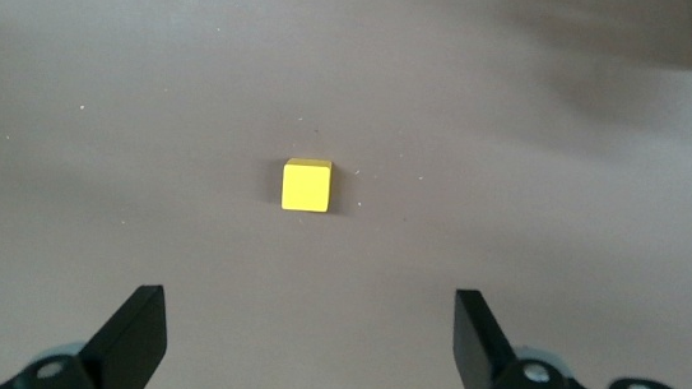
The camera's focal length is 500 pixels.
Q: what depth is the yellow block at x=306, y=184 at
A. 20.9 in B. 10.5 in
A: A
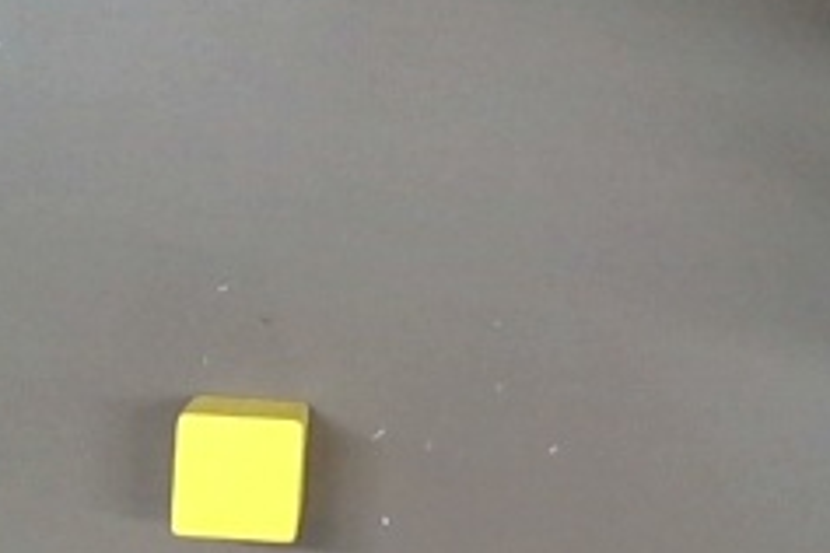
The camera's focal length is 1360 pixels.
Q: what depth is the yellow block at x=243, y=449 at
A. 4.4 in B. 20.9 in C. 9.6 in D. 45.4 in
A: B
